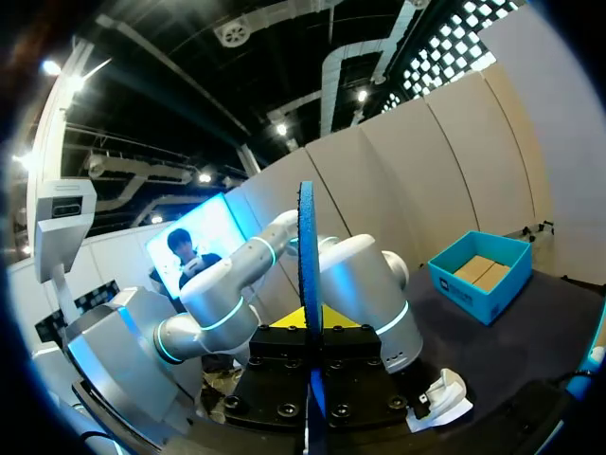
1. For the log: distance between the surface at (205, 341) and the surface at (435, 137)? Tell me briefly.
The distance separating the surface at (205, 341) and the surface at (435, 137) is roughly 2325 mm.
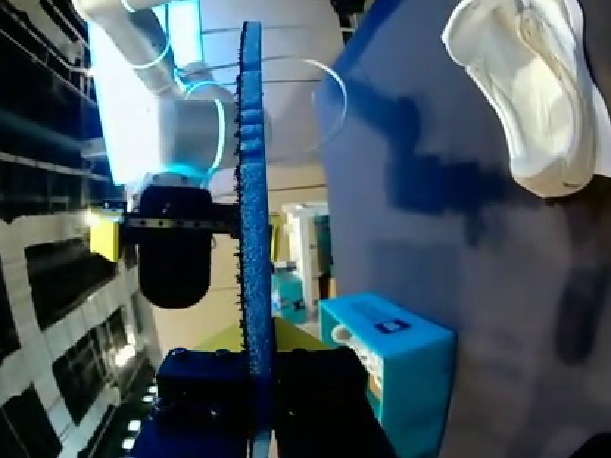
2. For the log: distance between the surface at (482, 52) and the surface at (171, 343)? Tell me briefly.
The distance separating the surface at (482, 52) and the surface at (171, 343) is roughly 2871 mm.
